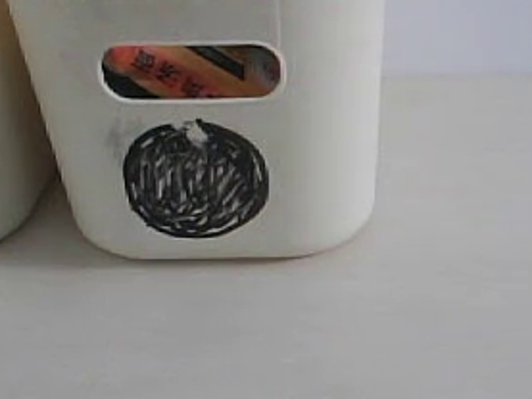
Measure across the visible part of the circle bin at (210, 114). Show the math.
Physical size ≈ 15.5 cm
Edges: (29, 61), (381, 61)
Apparent size = 381 − 29 = 352 px
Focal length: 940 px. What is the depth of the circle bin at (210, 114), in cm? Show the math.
Depth = focal length × physical size / apparent size = 940 × 15.5 / 352 = 41.4 cm
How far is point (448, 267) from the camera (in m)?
0.47
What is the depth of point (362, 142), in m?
0.46
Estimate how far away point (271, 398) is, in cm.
39.3
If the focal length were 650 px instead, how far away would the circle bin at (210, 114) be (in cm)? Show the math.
Depth = focal length × physical size / apparent size = 650 × 15.5 / 352 = 28.6 cm
